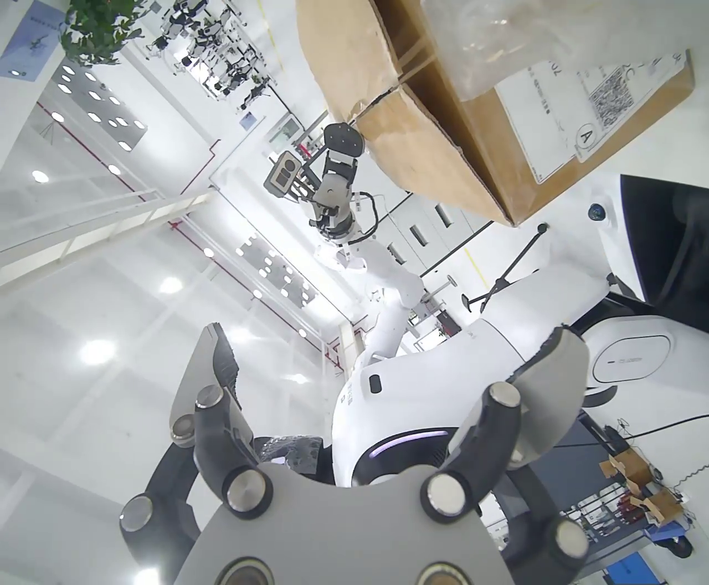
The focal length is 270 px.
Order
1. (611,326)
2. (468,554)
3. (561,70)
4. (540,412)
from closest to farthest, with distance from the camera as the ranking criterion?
(468,554) → (540,412) → (561,70) → (611,326)

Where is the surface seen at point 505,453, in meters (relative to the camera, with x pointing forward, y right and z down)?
(0.066, 0.039, 0.038)

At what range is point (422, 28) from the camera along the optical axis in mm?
125

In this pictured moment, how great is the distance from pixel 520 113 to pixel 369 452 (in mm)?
521

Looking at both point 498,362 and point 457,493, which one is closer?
point 457,493

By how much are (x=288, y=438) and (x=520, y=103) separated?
74.9 centimetres

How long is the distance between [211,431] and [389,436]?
1.571 feet

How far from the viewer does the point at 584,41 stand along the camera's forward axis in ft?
0.429

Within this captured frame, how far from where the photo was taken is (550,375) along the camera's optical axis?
80 mm

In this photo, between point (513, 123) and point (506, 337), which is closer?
point (513, 123)

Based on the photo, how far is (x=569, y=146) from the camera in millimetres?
160

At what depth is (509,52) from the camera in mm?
132

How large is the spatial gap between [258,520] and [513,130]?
0.691 feet

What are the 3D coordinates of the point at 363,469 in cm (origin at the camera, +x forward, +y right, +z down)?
(48.8, 2.7, 30.9)

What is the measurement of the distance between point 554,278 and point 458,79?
0.495m

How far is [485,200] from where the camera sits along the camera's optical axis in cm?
19.5

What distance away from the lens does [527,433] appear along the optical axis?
7.7 cm

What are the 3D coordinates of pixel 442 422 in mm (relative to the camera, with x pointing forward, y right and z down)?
(476, 164, 220)

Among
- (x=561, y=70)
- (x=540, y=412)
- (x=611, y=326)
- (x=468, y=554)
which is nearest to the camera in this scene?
(x=468, y=554)

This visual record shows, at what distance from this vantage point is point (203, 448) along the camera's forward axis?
0.072 m

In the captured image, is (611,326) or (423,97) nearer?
(423,97)

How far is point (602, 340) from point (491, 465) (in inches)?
21.09

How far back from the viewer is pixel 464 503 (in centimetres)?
5.3
